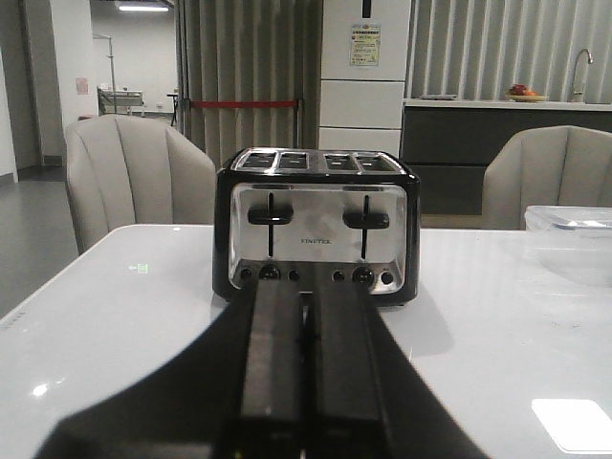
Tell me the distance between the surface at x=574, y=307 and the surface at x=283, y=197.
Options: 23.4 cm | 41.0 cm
41.0 cm
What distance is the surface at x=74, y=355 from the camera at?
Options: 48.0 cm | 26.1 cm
48.0 cm
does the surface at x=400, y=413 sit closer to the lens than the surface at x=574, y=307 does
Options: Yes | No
Yes
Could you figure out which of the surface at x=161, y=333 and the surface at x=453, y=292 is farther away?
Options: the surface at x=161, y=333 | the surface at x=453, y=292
the surface at x=453, y=292
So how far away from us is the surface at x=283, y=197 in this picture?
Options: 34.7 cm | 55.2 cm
55.2 cm
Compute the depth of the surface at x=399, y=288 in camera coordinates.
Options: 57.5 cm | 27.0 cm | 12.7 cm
57.5 cm
